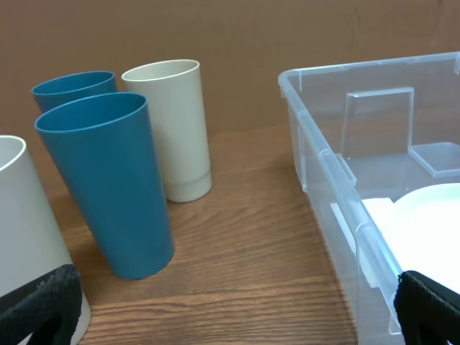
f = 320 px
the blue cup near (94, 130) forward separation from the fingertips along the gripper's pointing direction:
6 in
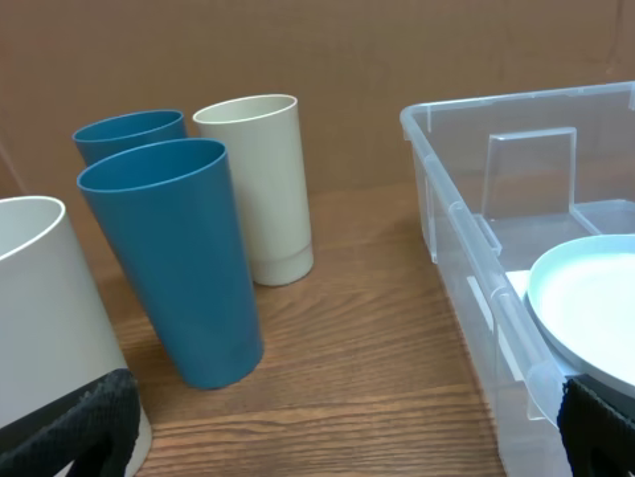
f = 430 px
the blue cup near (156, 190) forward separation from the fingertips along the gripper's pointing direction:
6 in
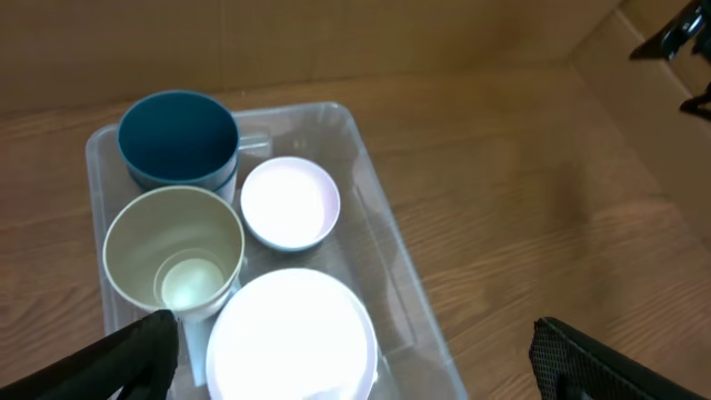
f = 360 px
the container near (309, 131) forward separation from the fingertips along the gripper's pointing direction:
15 in
